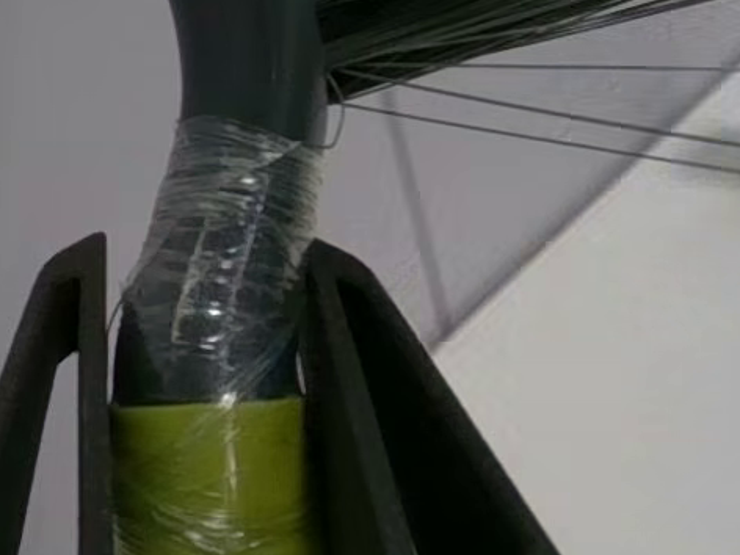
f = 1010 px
Q1. Estimate the real-world distance between the point at column 626, row 57 and the point at column 224, row 63.
A1. 22.8 inches

Q2. Estimate depth: the point at column 69, row 174.
A2. 16.1 inches

Q3. I wonder if the point at column 596, row 518 is further away from the camera than the point at column 626, row 57. True or false?
A3. false

Q4. Could you estimate how far the point at column 435, row 146 is from the camera?
A4. 22.0 inches

